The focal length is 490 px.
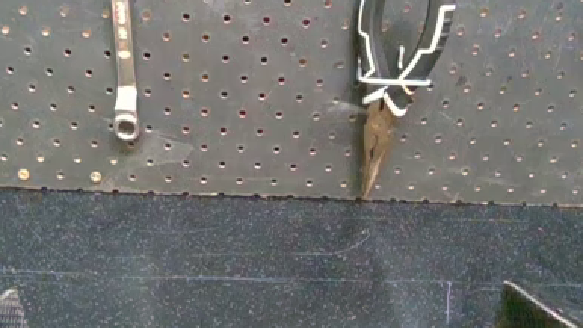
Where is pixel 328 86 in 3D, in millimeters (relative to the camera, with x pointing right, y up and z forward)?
(25, 53, 336)

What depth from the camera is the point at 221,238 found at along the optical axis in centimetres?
32.8

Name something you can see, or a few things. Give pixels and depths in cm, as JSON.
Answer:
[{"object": "wrench", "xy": [123, 5], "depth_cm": 28.7}]

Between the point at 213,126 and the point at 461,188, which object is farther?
the point at 461,188

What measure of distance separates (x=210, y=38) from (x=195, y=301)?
0.537ft

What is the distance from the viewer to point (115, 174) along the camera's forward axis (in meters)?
0.348

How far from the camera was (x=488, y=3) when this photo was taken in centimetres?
32.4

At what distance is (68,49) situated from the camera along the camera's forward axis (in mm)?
305

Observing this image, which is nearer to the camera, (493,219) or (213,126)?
(213,126)

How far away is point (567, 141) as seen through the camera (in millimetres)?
374

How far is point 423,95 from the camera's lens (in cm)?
34.7

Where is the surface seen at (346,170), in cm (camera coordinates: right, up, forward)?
(3.9, -0.4, 36.6)

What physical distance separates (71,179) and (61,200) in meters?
0.017

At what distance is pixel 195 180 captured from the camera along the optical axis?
35.7 centimetres

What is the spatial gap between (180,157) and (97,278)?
0.101 meters

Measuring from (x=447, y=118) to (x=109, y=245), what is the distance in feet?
0.812

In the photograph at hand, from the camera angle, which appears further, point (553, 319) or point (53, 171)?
point (53, 171)

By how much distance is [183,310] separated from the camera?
27.7 cm
